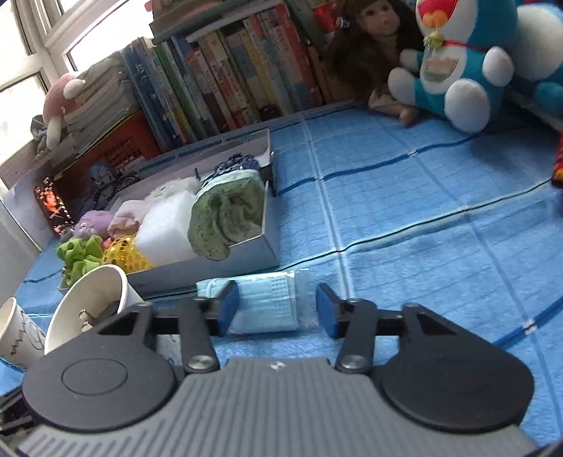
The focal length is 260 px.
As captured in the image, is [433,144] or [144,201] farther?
[144,201]

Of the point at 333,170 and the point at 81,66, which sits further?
the point at 81,66

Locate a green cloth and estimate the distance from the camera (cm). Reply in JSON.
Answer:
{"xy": [225, 214], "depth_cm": 20.3}

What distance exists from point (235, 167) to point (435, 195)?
0.215 metres

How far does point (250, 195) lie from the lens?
217 millimetres

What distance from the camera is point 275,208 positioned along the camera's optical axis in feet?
0.800

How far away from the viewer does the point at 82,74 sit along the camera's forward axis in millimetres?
400

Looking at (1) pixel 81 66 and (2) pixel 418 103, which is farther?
(1) pixel 81 66

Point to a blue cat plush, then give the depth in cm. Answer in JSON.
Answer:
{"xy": [457, 63], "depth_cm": 20.1}

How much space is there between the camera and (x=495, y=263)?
0.133 m

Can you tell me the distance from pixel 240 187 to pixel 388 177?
14.4cm

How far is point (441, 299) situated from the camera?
0.135 meters

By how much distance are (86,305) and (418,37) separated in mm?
516

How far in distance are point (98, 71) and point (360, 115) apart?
55.4 cm

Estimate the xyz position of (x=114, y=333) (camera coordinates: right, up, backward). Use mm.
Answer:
(-54, -36, -68)

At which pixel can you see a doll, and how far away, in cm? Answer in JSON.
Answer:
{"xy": [366, 46], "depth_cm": 32.4}

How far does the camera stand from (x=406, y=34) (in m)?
0.296

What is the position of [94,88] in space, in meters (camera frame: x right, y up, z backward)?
(-0.409, 0.302, -0.417)

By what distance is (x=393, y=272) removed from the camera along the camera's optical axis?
6.42 inches

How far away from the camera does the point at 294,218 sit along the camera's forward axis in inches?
9.39

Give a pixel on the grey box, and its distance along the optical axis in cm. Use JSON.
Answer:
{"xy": [260, 246], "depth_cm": 19.1}
